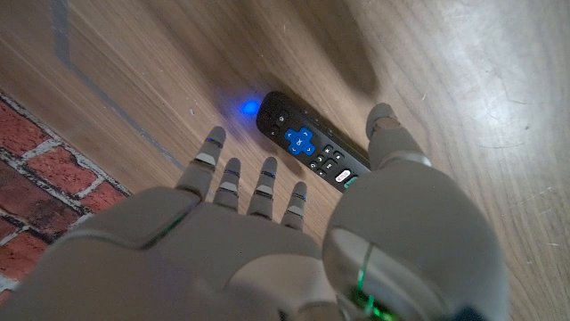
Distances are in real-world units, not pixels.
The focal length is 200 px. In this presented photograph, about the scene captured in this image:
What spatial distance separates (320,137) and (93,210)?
20.76 inches

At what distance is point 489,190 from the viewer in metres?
0.157

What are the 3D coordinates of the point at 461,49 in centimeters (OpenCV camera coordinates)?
(9.9, -6.2, 11.3)

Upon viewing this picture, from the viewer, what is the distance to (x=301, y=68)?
0.496 ft

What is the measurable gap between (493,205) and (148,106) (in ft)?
1.203

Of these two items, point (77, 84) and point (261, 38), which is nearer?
point (261, 38)

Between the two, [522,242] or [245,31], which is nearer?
[245,31]

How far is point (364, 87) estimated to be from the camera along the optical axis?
144 mm

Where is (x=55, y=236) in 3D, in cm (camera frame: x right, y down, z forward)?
(-44.1, 12.1, 37.5)

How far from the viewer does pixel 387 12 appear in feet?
0.375

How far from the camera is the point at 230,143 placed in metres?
0.233

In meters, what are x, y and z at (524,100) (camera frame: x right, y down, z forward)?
(0.139, -0.037, 0.117)

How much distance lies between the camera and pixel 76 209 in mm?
407

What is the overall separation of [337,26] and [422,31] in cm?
4.9

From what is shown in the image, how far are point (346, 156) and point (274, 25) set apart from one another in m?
0.105

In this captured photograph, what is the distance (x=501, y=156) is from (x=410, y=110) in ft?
0.231

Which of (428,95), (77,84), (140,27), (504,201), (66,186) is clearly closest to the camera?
(428,95)

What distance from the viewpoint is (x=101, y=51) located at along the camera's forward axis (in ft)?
0.708

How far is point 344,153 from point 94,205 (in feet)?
1.779

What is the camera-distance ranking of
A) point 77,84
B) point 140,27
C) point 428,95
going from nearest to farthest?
point 428,95
point 140,27
point 77,84

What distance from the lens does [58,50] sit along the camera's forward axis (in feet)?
0.789

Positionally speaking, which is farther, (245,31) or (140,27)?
(140,27)

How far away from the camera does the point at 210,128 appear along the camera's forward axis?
229 mm
